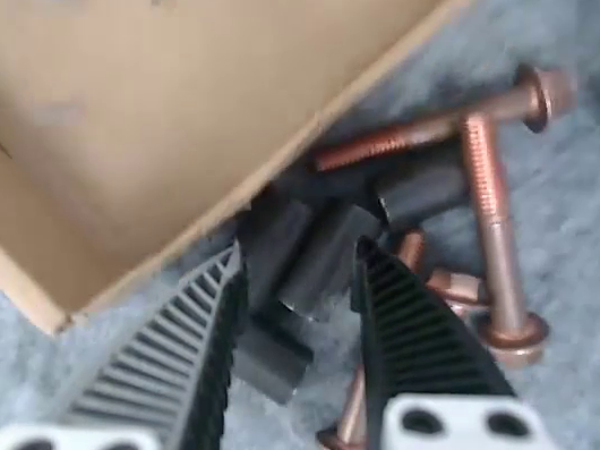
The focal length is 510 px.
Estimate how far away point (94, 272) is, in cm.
13.8
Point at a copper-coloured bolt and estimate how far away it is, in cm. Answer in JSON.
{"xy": [515, 333], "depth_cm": 14.0}
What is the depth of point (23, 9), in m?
0.13
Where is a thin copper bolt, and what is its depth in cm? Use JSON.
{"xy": [540, 95], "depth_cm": 13.2}
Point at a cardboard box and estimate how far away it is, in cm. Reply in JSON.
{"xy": [116, 119], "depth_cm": 13.9}
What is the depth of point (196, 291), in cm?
10.7
